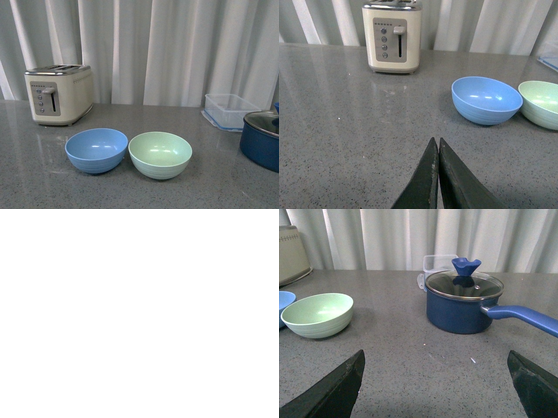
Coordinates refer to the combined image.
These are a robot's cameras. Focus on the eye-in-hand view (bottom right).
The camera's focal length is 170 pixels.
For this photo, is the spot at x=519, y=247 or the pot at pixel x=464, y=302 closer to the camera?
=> The pot at pixel x=464, y=302 is closer to the camera.
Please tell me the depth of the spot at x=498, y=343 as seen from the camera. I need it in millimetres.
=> 349 mm, roughly.
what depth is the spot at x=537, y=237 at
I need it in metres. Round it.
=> Depth: 0.67 m.
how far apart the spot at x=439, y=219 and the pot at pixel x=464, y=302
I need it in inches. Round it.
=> 19 in or so.
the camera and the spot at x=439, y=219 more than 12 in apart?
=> yes
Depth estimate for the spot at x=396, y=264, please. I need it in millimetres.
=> 793 mm.
